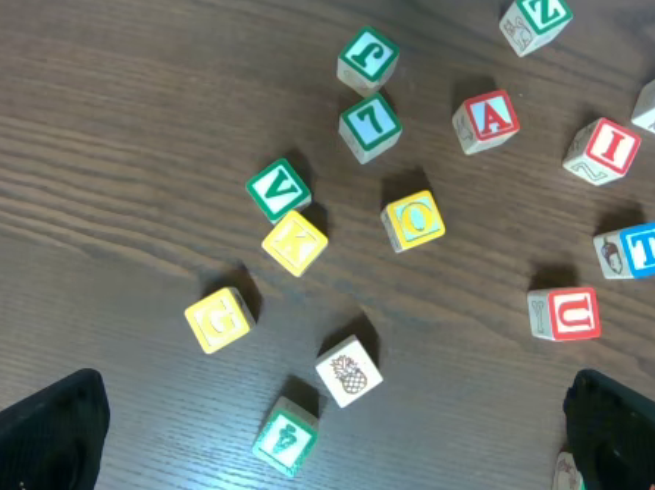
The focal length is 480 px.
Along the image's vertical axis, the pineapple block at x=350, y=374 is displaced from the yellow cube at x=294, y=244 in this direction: down.
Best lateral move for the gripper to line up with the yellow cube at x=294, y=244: left.
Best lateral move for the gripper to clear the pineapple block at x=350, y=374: left.
